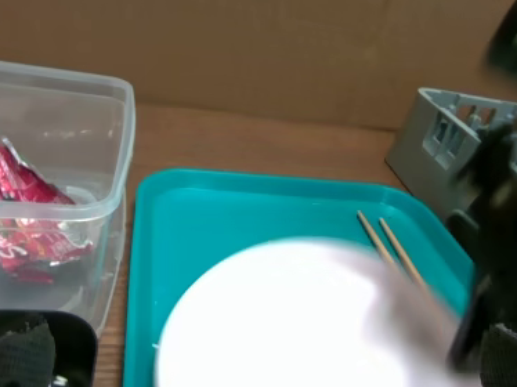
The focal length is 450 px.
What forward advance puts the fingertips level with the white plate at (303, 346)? Approx. 151 mm
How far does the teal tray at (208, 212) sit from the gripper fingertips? Approx. 321 mm
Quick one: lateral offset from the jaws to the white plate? Right 23 mm
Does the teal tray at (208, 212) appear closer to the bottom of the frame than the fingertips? No
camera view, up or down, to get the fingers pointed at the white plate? Down
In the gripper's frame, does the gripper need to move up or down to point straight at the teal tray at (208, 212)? Down
